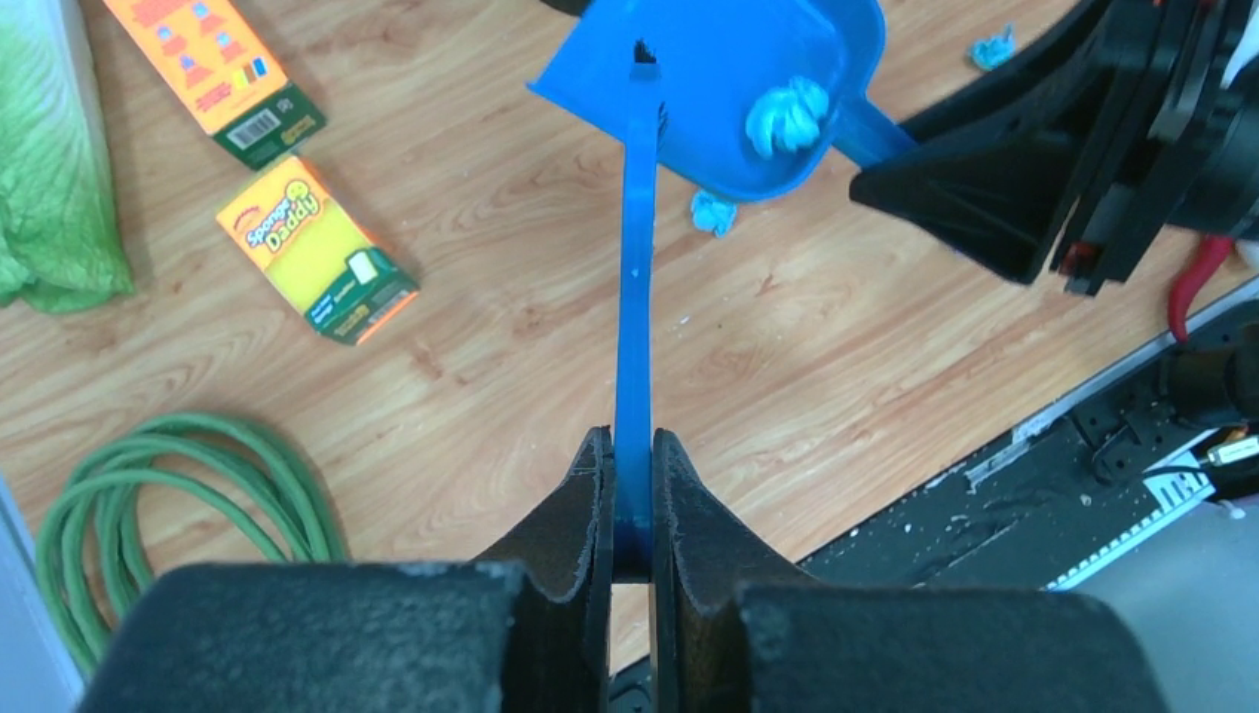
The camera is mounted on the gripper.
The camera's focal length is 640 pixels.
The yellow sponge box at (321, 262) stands 69 millimeters high.
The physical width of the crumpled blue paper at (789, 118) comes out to 26 millimeters.
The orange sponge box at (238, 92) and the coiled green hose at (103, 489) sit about 310 millimeters from each other.
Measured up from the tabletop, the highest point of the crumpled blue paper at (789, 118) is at 279 millimeters.
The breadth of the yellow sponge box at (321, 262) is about 71 millimeters.
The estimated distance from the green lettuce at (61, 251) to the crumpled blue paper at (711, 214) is 472 millimeters.
